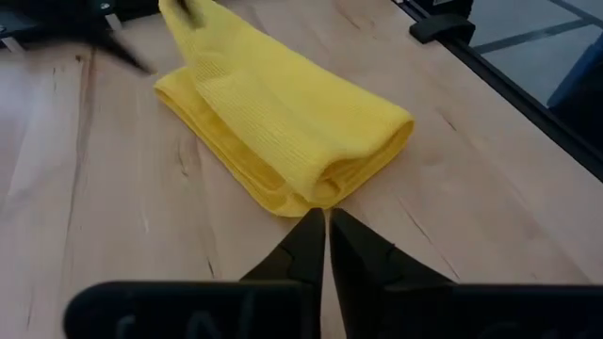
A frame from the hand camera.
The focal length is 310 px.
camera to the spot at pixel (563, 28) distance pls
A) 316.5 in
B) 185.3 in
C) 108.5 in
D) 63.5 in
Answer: D) 63.5 in
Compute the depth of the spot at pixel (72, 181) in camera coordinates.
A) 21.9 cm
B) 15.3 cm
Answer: A) 21.9 cm
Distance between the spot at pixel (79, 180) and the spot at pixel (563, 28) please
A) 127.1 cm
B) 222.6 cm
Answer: B) 222.6 cm
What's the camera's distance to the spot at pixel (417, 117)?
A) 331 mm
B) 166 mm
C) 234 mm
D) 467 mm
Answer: C) 234 mm
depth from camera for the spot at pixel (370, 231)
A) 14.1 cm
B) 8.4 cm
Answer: B) 8.4 cm
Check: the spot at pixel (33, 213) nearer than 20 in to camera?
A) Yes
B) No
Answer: A) Yes
